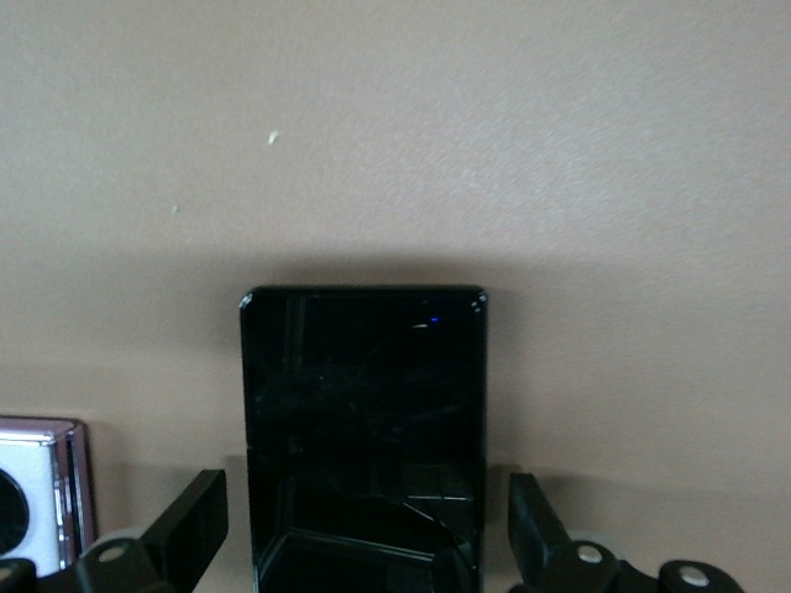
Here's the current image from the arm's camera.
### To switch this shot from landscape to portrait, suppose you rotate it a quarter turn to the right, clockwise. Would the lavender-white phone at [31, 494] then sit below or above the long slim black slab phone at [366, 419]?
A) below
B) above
B

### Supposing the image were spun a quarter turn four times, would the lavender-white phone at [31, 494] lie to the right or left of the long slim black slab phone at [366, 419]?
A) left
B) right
A

